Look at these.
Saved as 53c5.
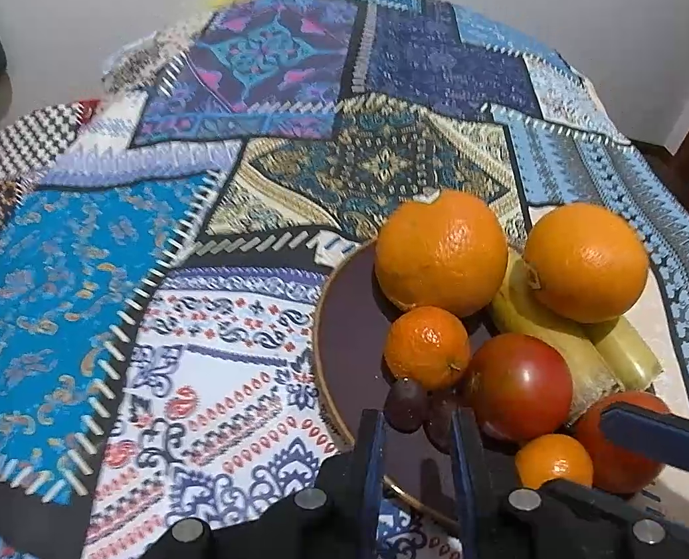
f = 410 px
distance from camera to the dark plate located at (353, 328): 18.7cm
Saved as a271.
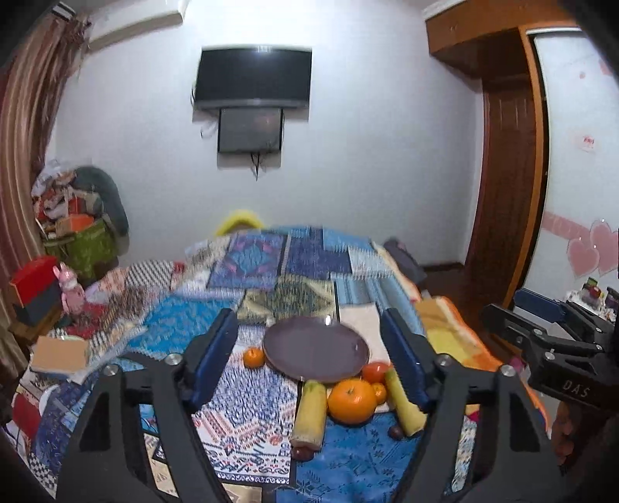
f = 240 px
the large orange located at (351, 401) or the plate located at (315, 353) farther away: the plate
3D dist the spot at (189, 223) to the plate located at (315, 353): 137.7cm
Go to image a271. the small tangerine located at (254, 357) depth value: 35.2cm
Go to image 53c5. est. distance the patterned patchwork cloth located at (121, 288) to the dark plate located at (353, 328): 14.5cm
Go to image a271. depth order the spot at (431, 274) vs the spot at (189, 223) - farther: the spot at (431, 274)
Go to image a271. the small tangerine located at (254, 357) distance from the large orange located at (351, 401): 17.2cm
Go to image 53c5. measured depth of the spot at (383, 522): 13.8cm
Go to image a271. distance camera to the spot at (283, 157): 145.7cm
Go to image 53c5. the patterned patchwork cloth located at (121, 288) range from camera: 22.0cm
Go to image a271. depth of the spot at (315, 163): 152.0cm
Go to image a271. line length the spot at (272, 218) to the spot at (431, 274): 154.3cm
